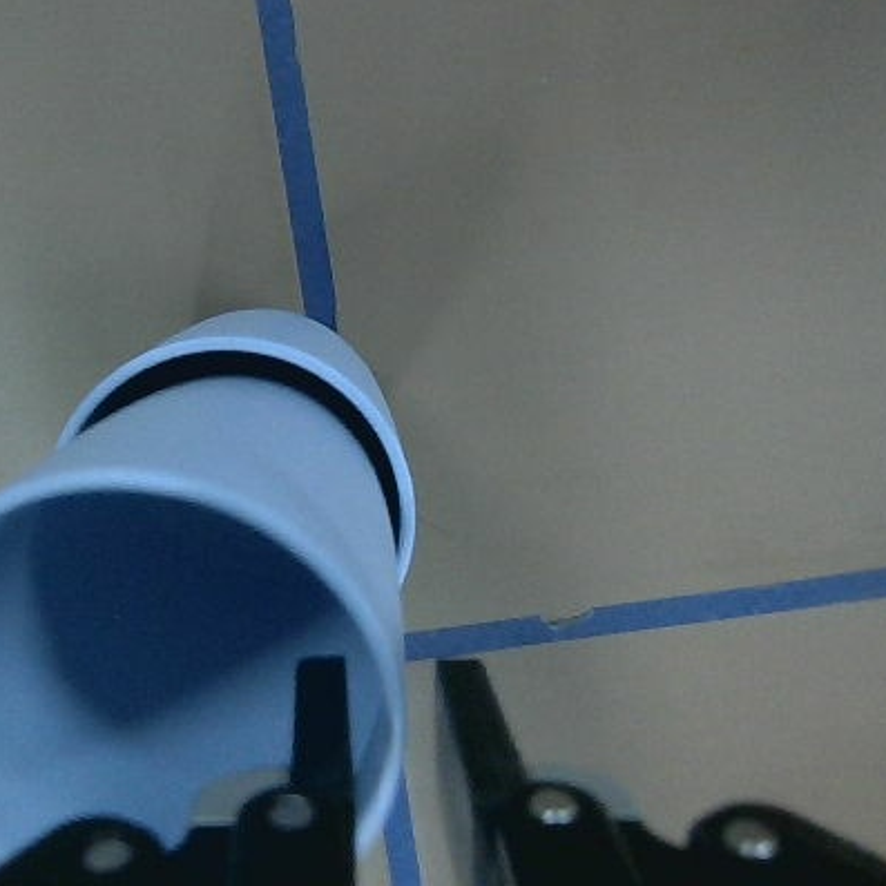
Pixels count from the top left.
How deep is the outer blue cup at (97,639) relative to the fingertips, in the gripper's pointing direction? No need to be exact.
It's 1 inch.
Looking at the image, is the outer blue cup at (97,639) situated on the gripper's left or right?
It's left for the outer blue cup at (97,639).
